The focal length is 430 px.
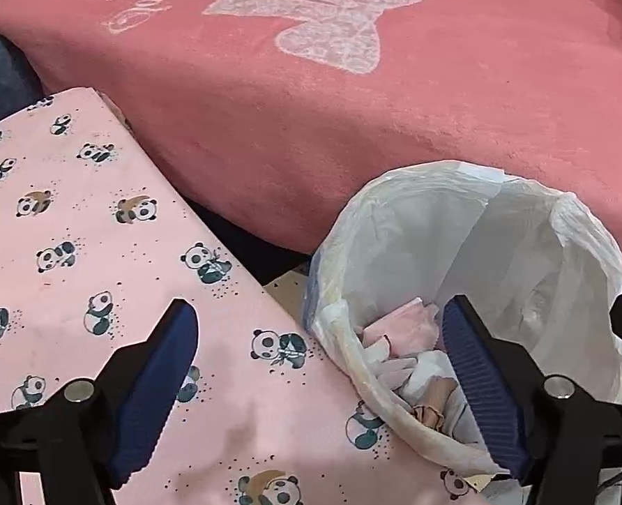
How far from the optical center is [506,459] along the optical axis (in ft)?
0.248

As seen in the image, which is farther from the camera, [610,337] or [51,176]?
[51,176]

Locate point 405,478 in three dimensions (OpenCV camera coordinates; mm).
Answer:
(53, 133, 221)

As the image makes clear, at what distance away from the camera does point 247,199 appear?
1.597ft

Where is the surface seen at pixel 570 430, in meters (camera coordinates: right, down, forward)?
(0.049, 0.036, 0.067)

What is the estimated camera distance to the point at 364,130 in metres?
0.362

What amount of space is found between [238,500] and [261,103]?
0.329 m

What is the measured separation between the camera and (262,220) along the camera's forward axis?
49.9cm

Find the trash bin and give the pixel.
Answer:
[549, 237]

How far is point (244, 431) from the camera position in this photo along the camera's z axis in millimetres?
234

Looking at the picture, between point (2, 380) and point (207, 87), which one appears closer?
point (2, 380)

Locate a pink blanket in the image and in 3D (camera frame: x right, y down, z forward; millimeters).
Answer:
[382,84], at (64, -150, 360)

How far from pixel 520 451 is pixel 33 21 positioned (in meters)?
0.674

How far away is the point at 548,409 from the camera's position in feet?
0.247

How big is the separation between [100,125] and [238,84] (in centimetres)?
14.5

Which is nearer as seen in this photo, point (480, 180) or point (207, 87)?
point (480, 180)

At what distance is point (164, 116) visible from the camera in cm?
45.4

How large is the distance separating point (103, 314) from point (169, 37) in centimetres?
29.3

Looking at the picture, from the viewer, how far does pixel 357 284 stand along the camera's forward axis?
0.390 metres
